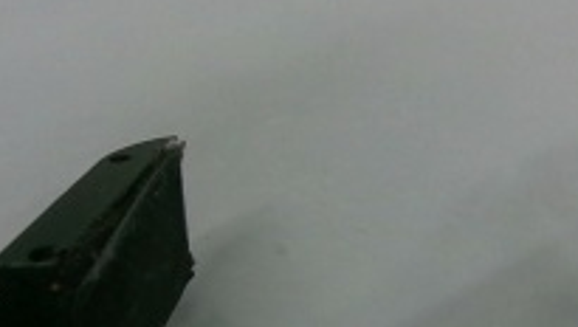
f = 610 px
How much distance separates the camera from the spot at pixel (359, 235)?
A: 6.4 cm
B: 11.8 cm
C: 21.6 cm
B

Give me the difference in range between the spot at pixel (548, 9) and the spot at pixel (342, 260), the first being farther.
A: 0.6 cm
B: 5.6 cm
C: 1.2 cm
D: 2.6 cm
D

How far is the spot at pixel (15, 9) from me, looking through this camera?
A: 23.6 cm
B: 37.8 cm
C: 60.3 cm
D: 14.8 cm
D

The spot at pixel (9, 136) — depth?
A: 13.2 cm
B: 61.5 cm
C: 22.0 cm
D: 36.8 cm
A

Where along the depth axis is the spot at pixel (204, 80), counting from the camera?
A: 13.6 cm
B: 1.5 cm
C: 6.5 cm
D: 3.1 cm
A

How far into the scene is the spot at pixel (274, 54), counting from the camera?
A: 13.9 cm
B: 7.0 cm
A

